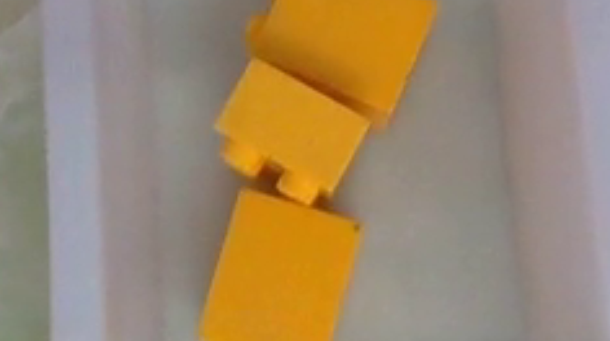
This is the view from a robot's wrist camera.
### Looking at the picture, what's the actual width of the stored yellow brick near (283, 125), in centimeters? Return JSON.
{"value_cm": 2.1}

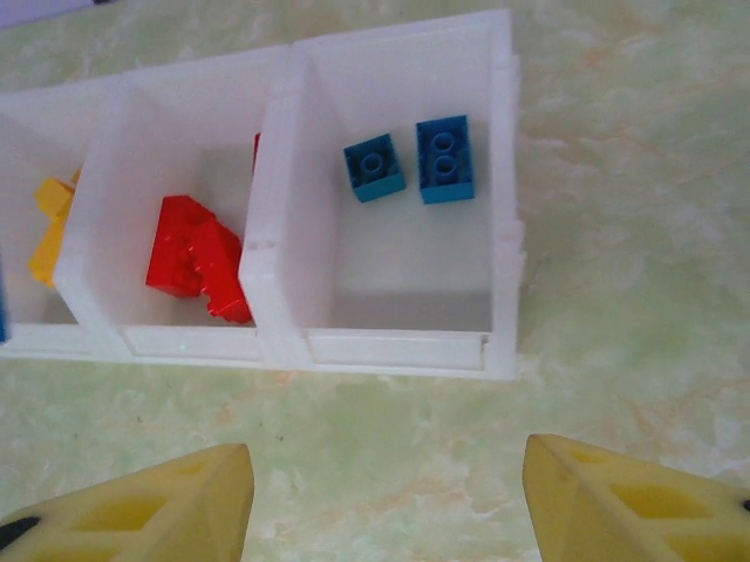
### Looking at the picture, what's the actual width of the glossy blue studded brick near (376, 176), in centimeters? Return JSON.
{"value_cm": 3.2}

